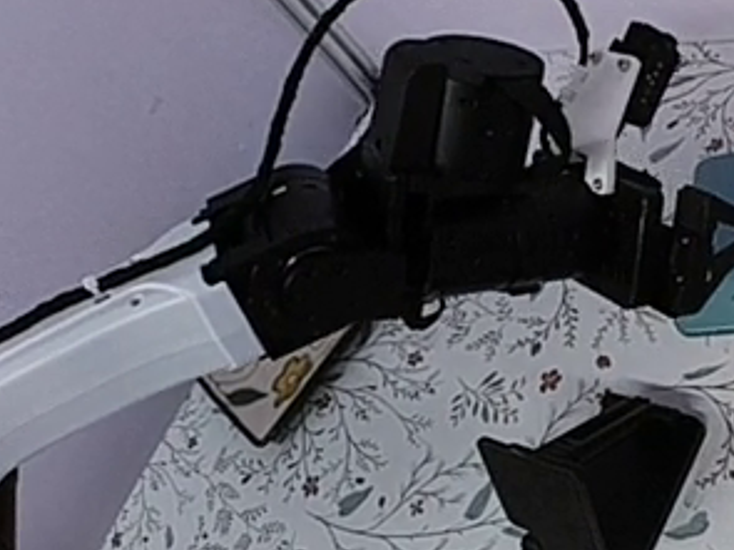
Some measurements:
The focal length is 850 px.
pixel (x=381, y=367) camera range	26.1 inches
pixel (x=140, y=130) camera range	33.1 inches
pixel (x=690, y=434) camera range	17.7 inches
